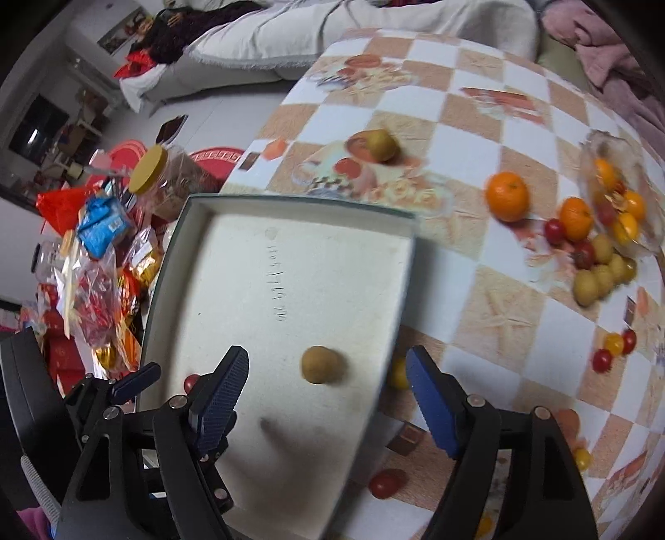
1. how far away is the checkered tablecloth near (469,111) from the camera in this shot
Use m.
Roughly 0.188 metres
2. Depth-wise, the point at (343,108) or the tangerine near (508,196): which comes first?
The tangerine near (508,196)
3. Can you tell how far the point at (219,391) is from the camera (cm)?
Roughly 8.1 centimetres
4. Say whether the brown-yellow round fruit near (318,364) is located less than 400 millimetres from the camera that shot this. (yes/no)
Yes
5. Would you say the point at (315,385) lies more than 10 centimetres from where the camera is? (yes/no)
Yes
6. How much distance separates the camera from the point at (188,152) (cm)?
Roughly 120.7 centimetres
